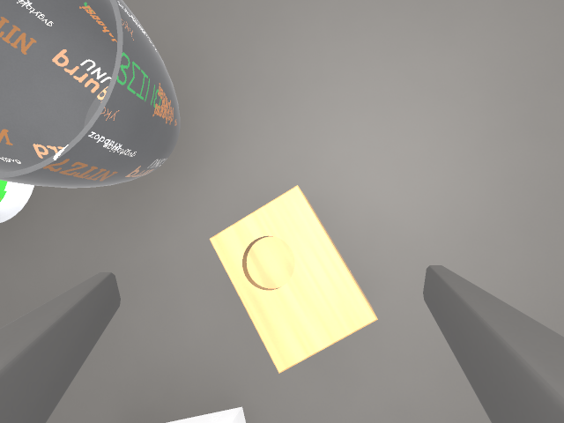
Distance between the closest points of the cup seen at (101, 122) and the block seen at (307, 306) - 4.9 cm
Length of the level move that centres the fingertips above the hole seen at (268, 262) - 1.0 cm
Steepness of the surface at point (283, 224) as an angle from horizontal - 0 degrees
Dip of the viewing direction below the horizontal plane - 78 degrees
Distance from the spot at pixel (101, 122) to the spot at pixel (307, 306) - 10.3 cm
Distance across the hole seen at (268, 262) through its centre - 2.2 cm
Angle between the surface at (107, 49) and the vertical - 18 degrees
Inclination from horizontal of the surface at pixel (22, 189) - 90 degrees
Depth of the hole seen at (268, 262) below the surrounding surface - 0.6 cm
